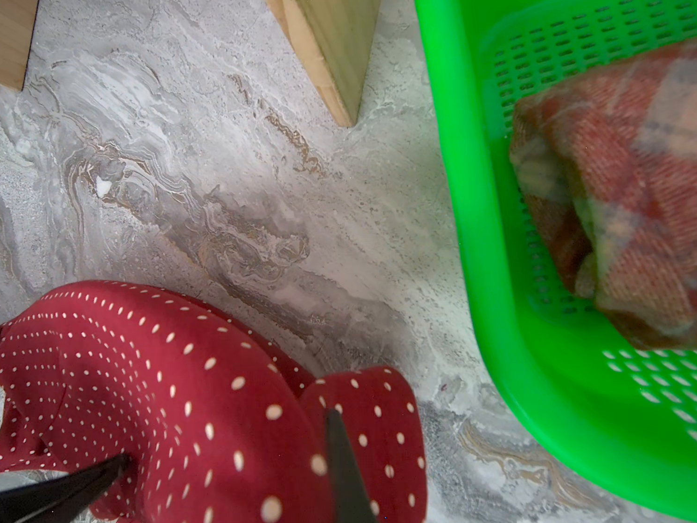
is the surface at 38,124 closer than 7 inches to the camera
No
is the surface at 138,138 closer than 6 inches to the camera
No
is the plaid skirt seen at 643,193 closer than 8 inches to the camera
Yes
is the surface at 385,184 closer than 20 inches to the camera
Yes
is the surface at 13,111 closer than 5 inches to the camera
No
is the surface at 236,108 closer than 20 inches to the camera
Yes
